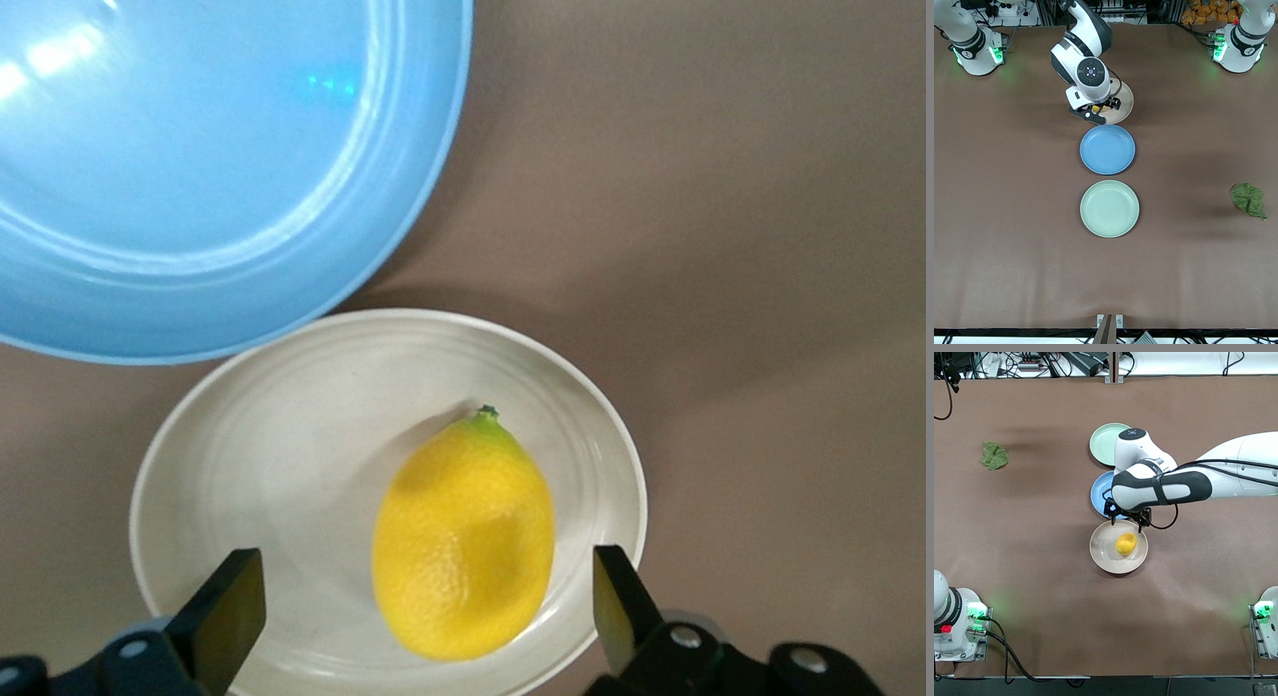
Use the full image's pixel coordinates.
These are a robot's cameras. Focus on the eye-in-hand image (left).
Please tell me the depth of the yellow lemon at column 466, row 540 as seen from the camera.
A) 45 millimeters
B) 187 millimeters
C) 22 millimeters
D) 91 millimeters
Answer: B
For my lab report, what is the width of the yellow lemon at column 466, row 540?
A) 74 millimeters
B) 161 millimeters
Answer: A
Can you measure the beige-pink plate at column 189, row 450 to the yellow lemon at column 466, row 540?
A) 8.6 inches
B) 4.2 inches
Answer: B
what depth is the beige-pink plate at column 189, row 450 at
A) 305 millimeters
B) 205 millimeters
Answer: B
